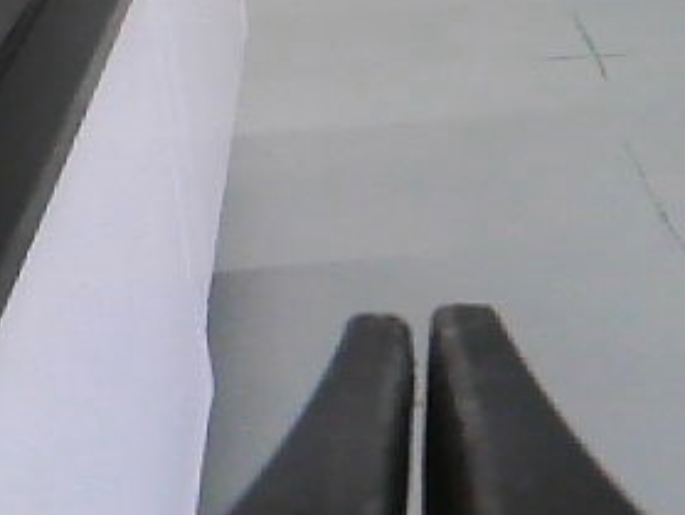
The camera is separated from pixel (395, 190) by 2.1 m.
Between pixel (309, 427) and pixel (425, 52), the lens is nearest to pixel (309, 427).
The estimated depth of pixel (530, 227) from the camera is 1.9 m.
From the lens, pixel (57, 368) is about 0.6 m away.
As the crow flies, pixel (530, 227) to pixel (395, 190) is 0.3 m.
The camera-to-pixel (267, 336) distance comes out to 1.8 m.
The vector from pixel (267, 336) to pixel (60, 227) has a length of 1.1 m.
